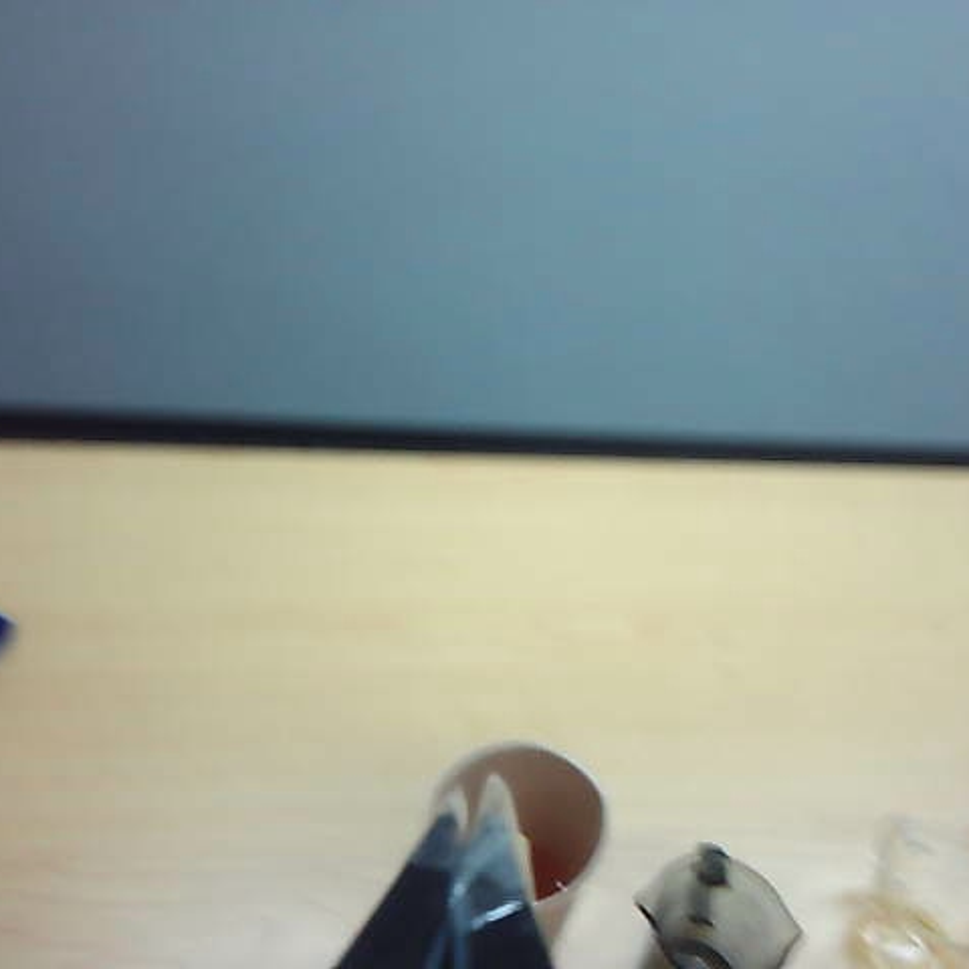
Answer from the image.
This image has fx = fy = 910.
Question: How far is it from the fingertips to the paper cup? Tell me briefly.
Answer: About 32.5 centimetres from the paper cup.

